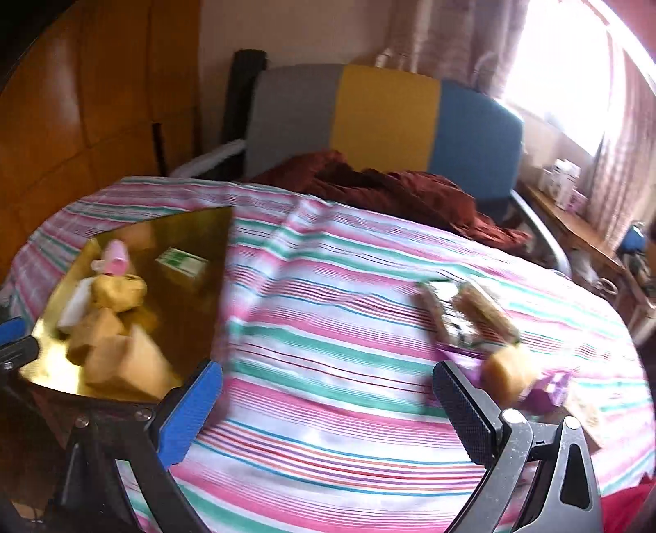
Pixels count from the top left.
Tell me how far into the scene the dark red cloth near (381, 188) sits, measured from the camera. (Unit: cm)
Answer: About 52.8 centimetres.
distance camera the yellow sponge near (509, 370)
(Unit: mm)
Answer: 191 millimetres.
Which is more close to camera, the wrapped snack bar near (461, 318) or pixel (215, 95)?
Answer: The wrapped snack bar near (461, 318) is in front.
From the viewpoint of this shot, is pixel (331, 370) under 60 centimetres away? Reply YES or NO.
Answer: YES
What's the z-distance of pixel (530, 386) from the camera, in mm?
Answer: Roughly 184 millimetres.
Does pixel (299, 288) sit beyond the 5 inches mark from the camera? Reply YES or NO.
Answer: YES
